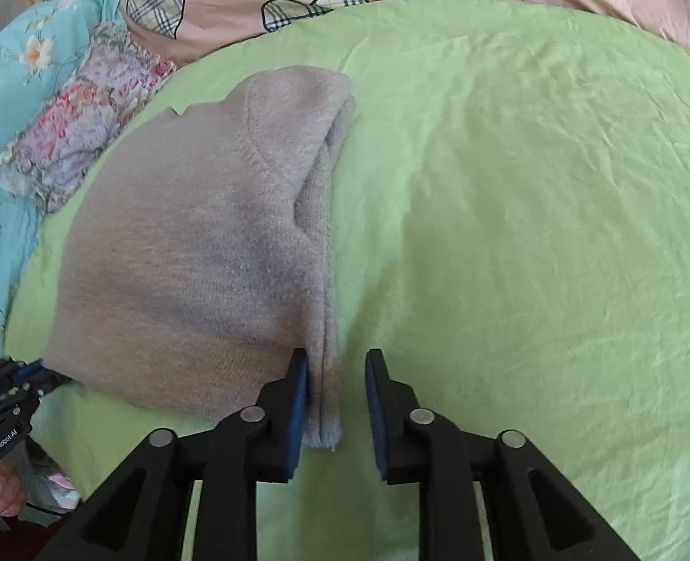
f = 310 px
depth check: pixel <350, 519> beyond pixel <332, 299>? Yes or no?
no
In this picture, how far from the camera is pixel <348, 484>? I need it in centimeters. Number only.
10.5
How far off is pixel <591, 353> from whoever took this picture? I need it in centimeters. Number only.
9.0
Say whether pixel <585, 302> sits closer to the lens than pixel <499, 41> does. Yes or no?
yes
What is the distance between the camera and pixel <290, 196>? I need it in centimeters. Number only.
13.8
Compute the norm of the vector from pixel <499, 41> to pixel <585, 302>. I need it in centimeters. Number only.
33.8
